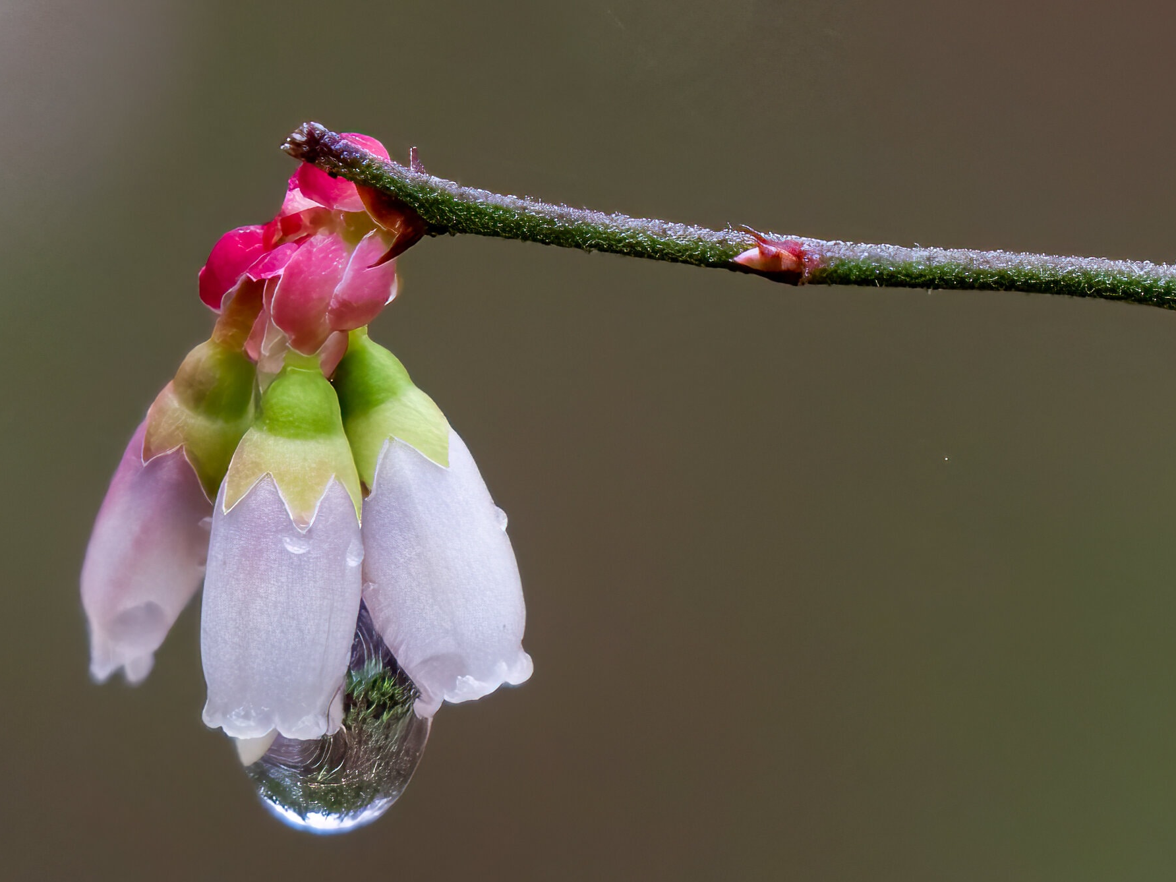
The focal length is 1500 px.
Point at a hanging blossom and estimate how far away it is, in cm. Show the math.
Pixel: (307, 519)
Opposite edges: (298, 169), (335, 826)
Size in pixels = sqrt((335 - 298)**2 + (826 - 169)**2) = 658 px
Real size ~ 1.7 cm
Depth = focal length * real size / size in pixels = 1500 * 1.7 / 658 = 3.9 cm
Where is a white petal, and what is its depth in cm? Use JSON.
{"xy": [443, 576], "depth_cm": 3.8}
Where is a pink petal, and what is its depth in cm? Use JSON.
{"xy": [144, 557], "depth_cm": 4.2}
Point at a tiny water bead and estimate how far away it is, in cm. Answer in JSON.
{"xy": [350, 751], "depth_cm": 4.2}
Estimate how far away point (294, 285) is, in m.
0.038
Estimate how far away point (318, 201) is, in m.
0.038
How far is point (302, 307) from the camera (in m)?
0.038
